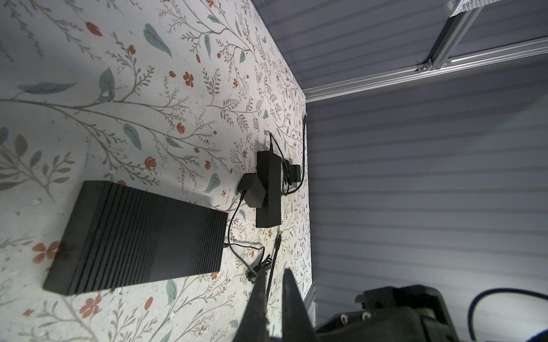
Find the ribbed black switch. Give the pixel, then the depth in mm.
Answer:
(133, 231), 144 mm

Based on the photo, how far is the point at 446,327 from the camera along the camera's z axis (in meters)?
0.125

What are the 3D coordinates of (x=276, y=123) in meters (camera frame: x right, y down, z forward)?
(0.007, -0.115, 0.495)

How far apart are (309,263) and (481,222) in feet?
1.819

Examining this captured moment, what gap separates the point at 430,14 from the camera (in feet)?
1.564

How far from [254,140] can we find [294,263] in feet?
1.210

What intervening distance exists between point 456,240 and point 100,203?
87.0cm

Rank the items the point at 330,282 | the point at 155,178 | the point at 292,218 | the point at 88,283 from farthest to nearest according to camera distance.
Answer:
the point at 330,282
the point at 292,218
the point at 155,178
the point at 88,283

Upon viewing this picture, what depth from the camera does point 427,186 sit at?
0.653 m

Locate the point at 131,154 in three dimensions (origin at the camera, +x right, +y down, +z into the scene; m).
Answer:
(-0.126, -0.014, 0.170)

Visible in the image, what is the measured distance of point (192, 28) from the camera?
244 millimetres

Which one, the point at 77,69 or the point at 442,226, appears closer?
the point at 77,69

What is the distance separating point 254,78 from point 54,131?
32.5 cm

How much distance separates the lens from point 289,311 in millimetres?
68

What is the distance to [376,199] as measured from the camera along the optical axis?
711 millimetres

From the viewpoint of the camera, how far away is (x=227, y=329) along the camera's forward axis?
0.277 meters

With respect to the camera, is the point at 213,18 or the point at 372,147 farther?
the point at 372,147

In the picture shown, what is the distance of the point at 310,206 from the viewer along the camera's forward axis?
0.806m
